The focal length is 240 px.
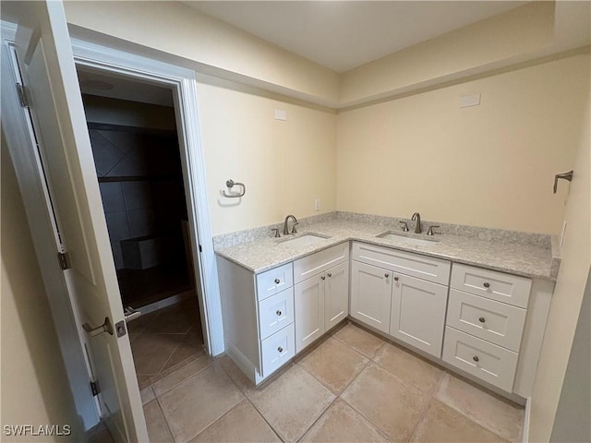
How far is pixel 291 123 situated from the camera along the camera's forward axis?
226 cm

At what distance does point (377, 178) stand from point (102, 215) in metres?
2.26

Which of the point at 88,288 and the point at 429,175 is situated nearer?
the point at 88,288

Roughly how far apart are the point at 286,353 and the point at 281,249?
0.76 metres

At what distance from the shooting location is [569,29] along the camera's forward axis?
4.07 ft

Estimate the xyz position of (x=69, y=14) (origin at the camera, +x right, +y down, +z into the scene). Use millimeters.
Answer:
(-990, -909, 1054)

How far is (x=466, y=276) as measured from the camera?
157cm

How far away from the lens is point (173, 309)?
266 cm

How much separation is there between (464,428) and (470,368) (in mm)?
392

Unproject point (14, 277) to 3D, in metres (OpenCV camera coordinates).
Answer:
(-0.99, 0.20, 0.85)

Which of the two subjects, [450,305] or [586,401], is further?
[450,305]

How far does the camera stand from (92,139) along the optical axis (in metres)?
3.12

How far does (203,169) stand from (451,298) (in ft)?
6.39

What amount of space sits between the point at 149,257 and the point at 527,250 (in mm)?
4260

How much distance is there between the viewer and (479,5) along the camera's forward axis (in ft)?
4.78

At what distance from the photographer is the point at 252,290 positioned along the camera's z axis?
1531 mm

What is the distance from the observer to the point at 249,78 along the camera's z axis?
1.76m

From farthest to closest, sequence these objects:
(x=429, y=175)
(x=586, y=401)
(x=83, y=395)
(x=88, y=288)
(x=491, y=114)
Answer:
1. (x=429, y=175)
2. (x=491, y=114)
3. (x=83, y=395)
4. (x=88, y=288)
5. (x=586, y=401)

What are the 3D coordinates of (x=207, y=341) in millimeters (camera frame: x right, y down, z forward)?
(-713, 975, 1943)

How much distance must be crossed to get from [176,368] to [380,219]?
7.32 feet

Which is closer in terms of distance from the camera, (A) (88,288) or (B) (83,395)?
(A) (88,288)

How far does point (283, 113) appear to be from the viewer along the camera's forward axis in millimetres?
2176

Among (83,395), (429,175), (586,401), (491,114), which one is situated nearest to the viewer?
(586,401)
